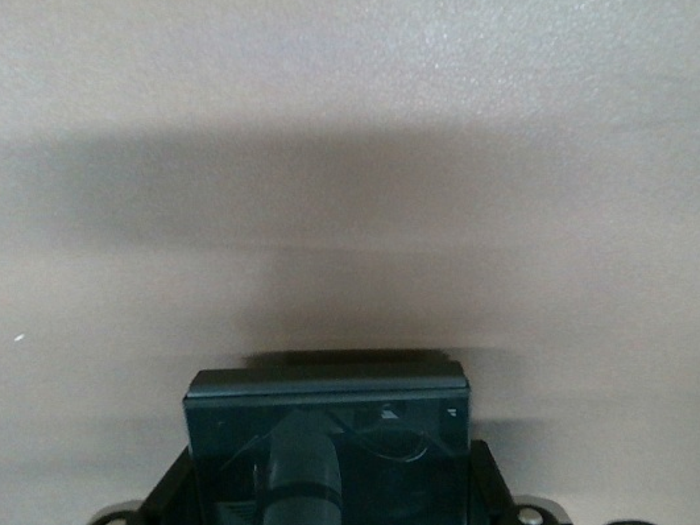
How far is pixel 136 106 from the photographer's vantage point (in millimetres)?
133

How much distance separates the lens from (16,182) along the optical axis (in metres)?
0.14

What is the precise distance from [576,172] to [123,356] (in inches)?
5.45

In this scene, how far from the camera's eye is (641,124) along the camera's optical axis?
0.406 ft

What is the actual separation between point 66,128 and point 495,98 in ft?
0.36

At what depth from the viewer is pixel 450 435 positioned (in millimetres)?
129

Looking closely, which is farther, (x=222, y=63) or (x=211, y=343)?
(x=211, y=343)

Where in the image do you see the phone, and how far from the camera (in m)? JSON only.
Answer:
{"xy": [328, 417], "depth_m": 0.128}

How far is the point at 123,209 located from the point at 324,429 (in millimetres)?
80

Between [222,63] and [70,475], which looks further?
[70,475]

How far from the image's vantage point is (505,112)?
12.6 centimetres

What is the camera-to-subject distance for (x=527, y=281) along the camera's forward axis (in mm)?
138

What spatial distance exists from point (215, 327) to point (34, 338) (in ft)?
0.18

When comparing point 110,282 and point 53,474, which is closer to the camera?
point 110,282

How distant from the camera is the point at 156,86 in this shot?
13.2 centimetres

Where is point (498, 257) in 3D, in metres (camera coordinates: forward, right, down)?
(0.136, 0.040, -0.001)

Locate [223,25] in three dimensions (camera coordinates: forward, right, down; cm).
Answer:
(12.6, -3.1, -5.8)

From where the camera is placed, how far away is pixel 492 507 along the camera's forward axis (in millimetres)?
114
